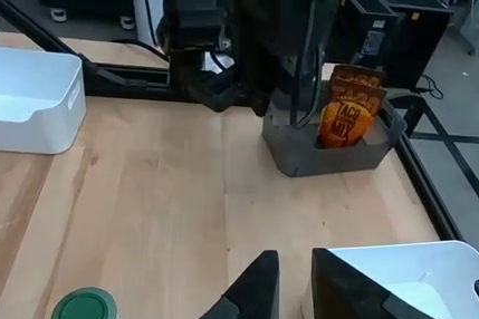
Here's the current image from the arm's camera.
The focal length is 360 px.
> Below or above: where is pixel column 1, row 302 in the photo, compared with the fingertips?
Below.
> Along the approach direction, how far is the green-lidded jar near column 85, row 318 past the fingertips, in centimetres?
11.9 centimetres.
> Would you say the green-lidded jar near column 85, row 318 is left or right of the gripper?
Left.
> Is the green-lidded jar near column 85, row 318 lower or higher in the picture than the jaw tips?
Lower.
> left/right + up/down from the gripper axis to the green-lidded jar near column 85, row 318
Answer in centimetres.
13.5 centimetres left / 11.5 centimetres down.
